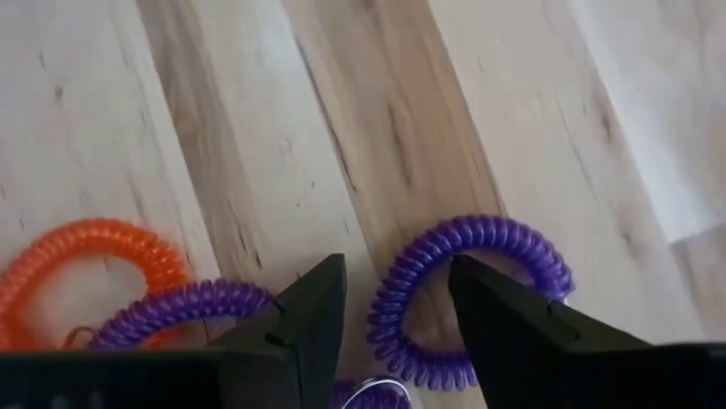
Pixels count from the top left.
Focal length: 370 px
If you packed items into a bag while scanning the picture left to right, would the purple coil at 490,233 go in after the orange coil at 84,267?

yes

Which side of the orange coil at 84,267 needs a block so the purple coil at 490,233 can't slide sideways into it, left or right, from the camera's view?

right

